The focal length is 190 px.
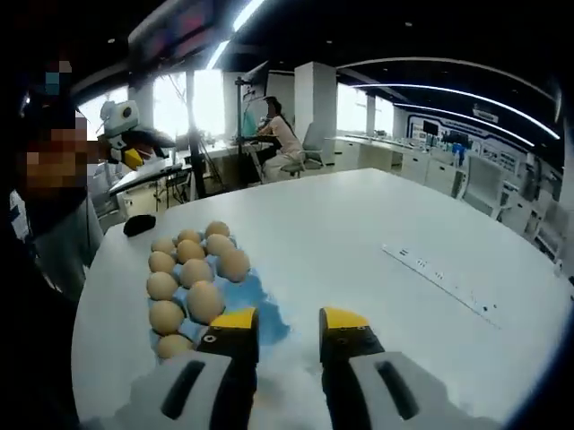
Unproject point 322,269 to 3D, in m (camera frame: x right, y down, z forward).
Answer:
(0.050, 0.073, 0.274)

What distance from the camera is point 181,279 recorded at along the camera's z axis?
0.626 feet

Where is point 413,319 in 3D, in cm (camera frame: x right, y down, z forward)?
(15.7, 12.5, 17.7)

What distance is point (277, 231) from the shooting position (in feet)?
1.217

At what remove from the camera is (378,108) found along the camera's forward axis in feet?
17.055

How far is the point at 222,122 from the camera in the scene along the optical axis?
3.657 meters

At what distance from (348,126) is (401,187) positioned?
5.146m

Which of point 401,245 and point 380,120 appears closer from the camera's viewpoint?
point 401,245

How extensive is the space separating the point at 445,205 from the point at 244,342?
0.725 metres

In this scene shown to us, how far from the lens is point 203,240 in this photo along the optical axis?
282 mm

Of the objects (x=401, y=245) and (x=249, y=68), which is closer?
(x=401, y=245)

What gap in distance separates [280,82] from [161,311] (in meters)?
5.085

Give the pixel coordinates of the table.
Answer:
[359, 234]

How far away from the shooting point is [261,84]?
1285 millimetres

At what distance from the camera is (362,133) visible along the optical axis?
5.184 meters

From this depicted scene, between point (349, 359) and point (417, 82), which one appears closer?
point (349, 359)

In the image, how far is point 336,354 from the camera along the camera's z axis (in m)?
0.062

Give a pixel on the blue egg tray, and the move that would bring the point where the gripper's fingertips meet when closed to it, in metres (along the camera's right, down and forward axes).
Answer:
(260, 300), offset (-0.043, 0.033, 0.067)

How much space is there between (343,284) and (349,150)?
3061mm
